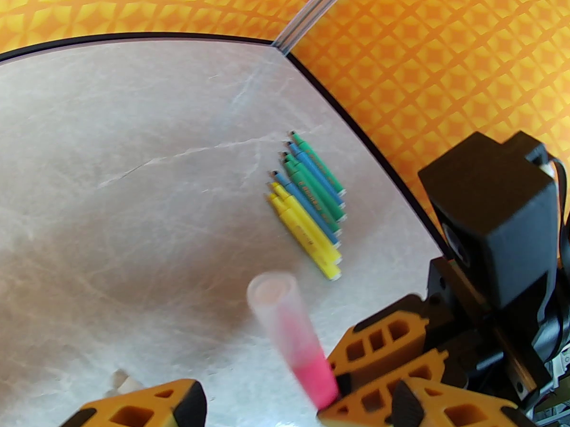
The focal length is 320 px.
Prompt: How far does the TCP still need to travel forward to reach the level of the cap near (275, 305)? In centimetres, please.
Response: 1.3 centimetres.

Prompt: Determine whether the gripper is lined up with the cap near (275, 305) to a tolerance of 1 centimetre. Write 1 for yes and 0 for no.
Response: 0

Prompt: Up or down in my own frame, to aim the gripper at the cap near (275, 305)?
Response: Up.

